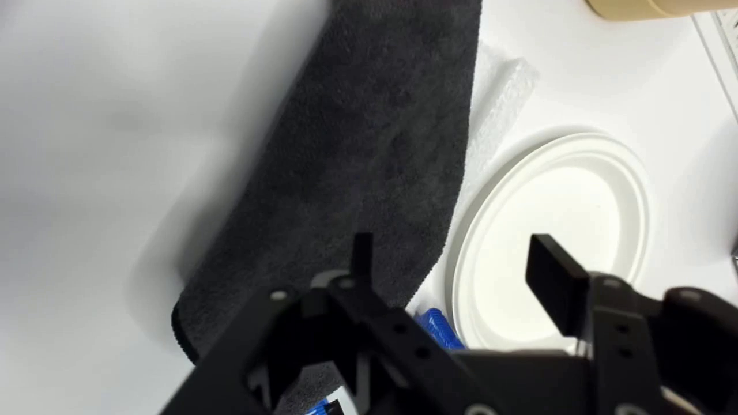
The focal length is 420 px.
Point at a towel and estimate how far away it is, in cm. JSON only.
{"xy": [380, 144], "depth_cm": 26.3}
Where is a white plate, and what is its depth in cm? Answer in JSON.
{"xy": [565, 207], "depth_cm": 36.6}
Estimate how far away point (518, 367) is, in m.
0.09
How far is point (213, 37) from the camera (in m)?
0.23
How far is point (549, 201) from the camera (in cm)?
35.6
